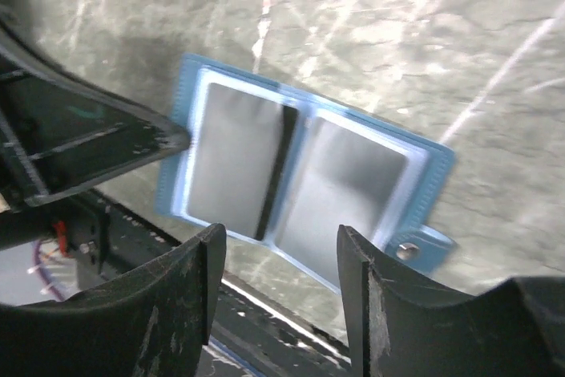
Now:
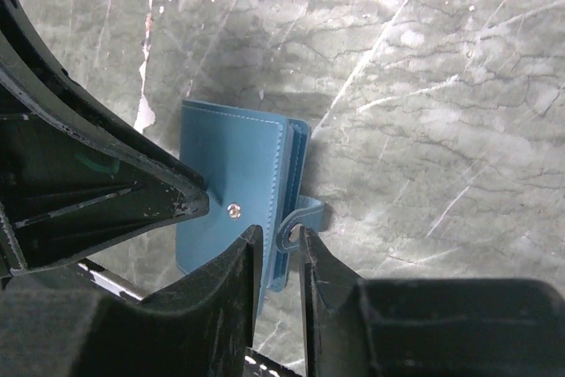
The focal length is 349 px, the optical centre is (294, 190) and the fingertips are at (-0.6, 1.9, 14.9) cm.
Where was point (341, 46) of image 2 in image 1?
[509, 16]
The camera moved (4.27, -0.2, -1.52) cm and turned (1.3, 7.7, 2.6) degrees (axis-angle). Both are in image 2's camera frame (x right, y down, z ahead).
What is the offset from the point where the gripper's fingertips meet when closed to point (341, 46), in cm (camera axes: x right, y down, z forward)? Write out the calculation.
Match in image 1: (509, 16)
Lens distortion: small
Without the rotation = (509, 16) rotated by (-1.3, -7.7, -2.6) degrees = (440, 29)
Parallax in x = 440 − 341 = 99 px
Pixels from centre = 440 − 294 = 146 px
Depth = (focal length × move right − pixels from centre × move ahead) ÷ parallax = (349 × 4.27 − 146 × (-1.52)) ÷ 99 = (1490.23 − (-221.92)) ÷ 99 = 1712.15 ÷ 99 = 17.3 cm
Right of the camera = (x − centre x) × depth ÷ focal length = (341 − 294) × 17.3 ÷ 349 = 2.3 cm
Down from the camera = (y − centre y) × depth ÷ focal length = (46 − 190) × 17.3 ÷ 349 = -7.1 cm
Offset = (right, down, depth) − fingertips = (2.3, -7.1, 17.3) − (-0.6, 1.9, 14.9) = (2.9, -9.0, 2.4) cm
Would the fingertips close on that exact spot? no
